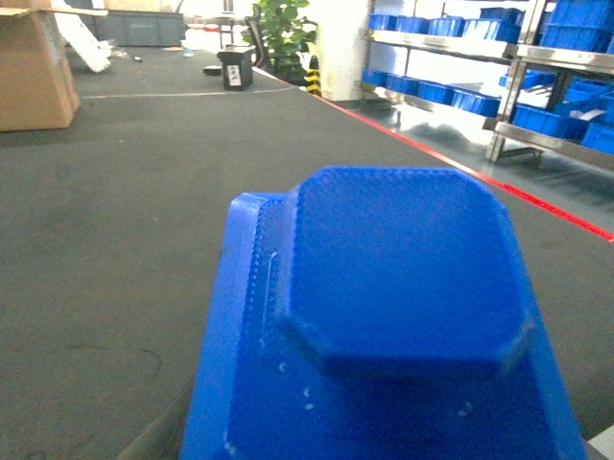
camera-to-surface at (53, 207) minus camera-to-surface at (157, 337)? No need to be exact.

The surface at (53, 207) is 0.22 m farther back.

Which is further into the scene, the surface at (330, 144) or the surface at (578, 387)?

Farther: the surface at (330, 144)

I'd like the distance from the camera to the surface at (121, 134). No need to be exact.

Approximately 0.91 m.

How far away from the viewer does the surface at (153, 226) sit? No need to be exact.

Approximately 0.56 m.

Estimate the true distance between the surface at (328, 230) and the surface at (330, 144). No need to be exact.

I get 0.90 m.

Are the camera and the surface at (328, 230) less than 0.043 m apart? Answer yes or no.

no

